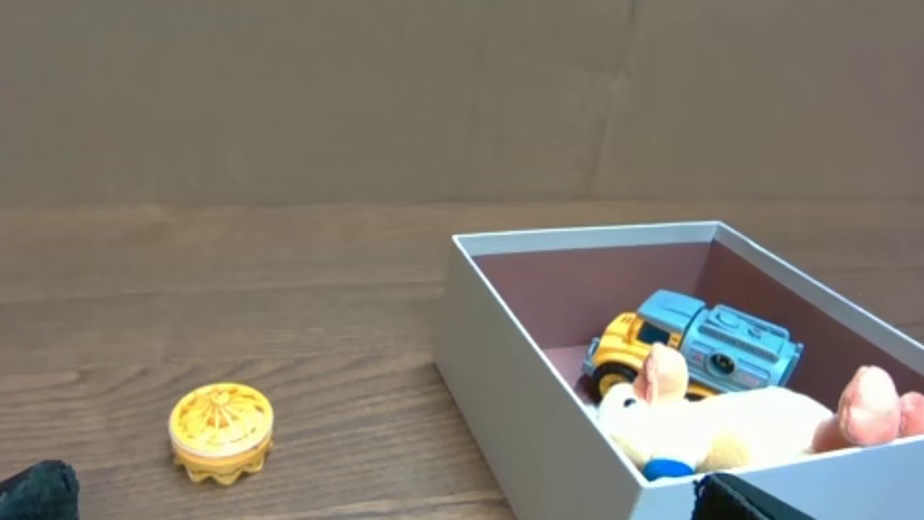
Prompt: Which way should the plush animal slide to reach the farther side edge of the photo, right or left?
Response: Left

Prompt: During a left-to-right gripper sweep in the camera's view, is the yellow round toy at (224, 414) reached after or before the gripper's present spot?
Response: Before

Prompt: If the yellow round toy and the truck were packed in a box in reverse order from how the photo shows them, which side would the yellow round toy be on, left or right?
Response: Right

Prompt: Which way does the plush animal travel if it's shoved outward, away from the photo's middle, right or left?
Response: Right

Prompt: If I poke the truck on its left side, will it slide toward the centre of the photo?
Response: No

